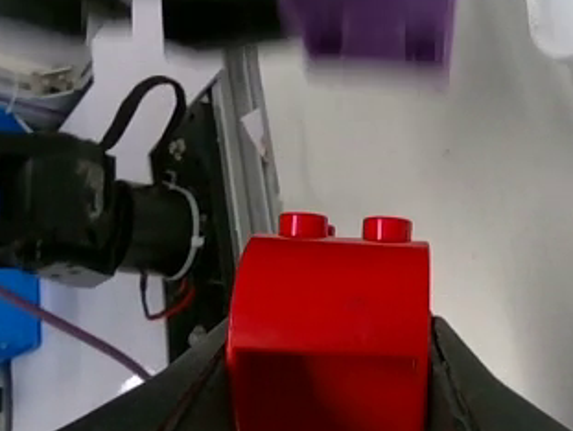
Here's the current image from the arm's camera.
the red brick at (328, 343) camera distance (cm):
11.3
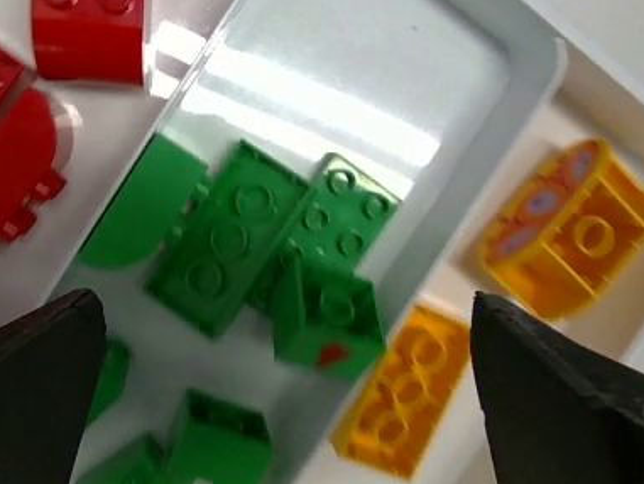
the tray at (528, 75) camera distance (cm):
24.1
